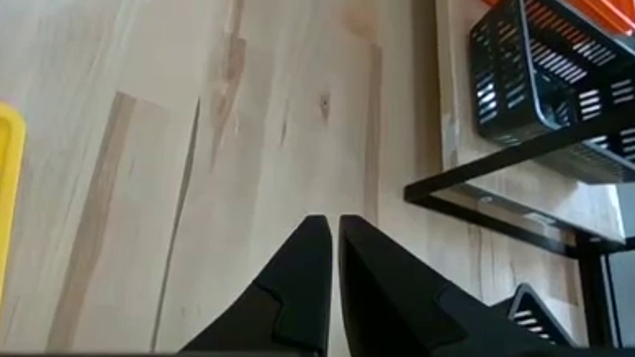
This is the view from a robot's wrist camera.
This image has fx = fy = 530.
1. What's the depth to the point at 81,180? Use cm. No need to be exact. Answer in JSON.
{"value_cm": 24}
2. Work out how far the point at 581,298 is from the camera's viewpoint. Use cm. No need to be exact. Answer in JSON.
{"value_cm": 46}
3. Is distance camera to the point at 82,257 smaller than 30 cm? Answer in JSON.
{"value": true}
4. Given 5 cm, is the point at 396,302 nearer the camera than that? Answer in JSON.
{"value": false}
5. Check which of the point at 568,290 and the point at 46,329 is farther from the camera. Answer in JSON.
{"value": "point at 568,290"}
